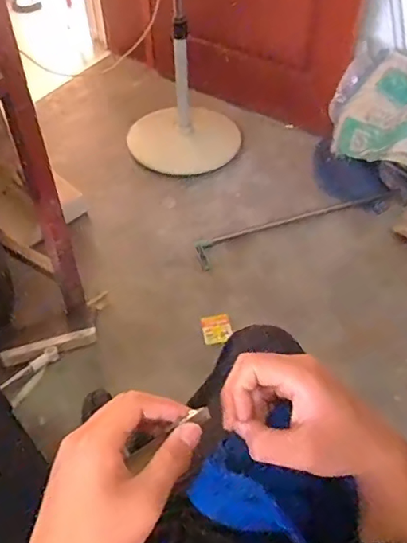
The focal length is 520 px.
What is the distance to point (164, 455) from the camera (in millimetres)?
346

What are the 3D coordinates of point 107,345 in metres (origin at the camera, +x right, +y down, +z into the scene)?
(-0.225, 0.173, 1.225)

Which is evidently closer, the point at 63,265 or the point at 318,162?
the point at 63,265

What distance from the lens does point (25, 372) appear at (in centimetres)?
115.6

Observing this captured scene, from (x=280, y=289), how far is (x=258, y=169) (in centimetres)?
50.9

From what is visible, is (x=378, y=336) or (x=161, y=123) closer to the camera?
(x=378, y=336)

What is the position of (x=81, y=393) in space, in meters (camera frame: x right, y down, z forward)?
(-0.275, 0.274, 1.177)

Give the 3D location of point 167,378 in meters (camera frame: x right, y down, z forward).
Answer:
(-0.082, 0.243, 1.196)

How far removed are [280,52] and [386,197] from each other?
0.580m

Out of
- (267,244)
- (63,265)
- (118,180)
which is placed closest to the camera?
(63,265)

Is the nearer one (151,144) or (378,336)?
(378,336)

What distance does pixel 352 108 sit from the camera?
5.108ft

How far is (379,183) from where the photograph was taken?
1572 mm

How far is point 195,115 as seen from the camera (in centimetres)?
173.8

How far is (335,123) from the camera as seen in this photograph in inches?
62.29

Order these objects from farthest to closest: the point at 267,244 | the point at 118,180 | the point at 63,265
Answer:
1. the point at 118,180
2. the point at 267,244
3. the point at 63,265

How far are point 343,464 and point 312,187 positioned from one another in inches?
55.13

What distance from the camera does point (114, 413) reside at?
1.146ft

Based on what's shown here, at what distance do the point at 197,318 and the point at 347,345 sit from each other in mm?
363

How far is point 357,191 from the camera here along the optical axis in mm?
1632

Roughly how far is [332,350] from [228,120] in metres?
0.891

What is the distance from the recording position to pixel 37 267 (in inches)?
49.35

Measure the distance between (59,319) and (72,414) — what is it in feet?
0.750
